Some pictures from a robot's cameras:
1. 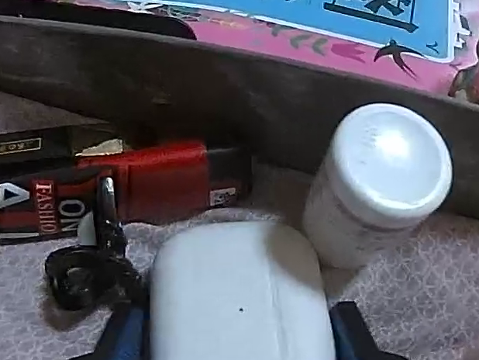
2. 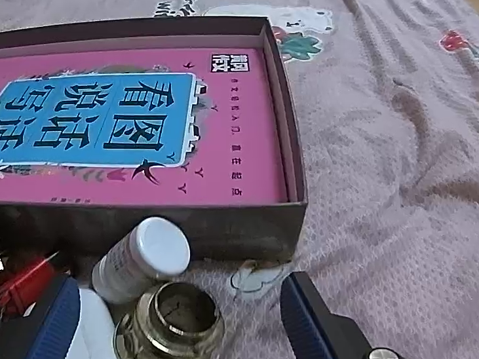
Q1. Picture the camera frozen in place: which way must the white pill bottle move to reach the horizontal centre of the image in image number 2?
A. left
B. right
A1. B

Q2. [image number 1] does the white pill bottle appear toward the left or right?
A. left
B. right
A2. B

